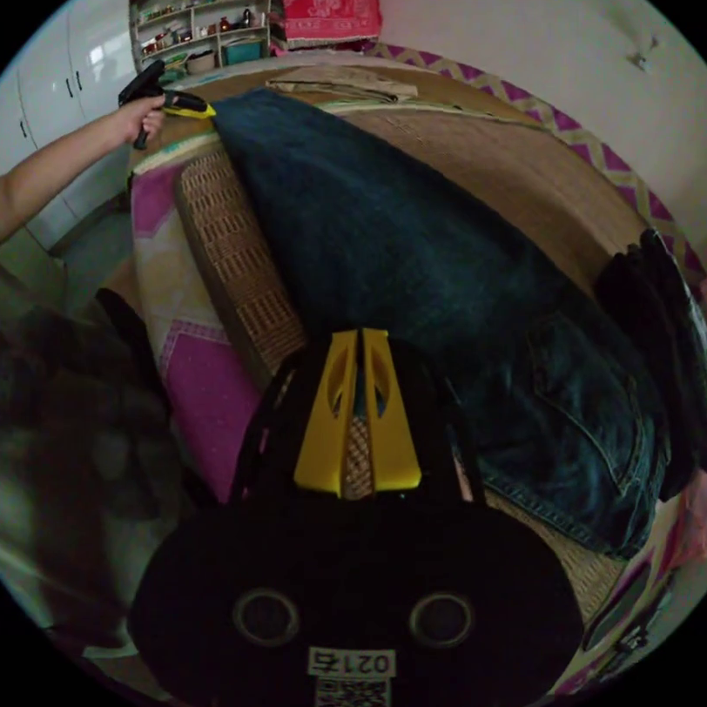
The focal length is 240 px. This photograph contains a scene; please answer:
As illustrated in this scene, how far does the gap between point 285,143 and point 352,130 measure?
0.153 meters

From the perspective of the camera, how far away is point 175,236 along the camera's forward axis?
0.850 ft

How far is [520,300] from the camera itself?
9.91 inches

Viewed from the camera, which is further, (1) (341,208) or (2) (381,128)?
(2) (381,128)

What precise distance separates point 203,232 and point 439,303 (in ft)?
0.978

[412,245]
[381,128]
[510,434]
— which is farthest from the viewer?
[381,128]

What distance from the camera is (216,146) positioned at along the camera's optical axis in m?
0.333

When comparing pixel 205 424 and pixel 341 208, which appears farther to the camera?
pixel 341 208

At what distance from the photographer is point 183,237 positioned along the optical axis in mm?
259

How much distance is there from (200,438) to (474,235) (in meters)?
0.391

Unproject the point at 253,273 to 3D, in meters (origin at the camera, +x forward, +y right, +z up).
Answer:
(0.243, -0.107, 0.083)

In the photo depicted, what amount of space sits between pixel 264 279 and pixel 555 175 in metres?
0.886

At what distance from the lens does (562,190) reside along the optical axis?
436mm

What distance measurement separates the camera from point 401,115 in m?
0.461

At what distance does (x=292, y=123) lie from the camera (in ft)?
1.216

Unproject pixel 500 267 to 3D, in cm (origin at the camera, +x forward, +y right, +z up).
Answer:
(26.9, 18.7, 10.7)

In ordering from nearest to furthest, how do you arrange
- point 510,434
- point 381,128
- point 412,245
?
1. point 510,434
2. point 412,245
3. point 381,128

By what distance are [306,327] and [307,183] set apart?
0.724ft

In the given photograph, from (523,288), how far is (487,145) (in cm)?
53.2

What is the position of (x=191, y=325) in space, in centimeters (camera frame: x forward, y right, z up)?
(22.3, -16.8, 2.7)

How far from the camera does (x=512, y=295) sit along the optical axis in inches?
9.98

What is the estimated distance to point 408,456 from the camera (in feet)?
0.222

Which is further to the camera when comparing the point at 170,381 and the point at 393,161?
the point at 393,161
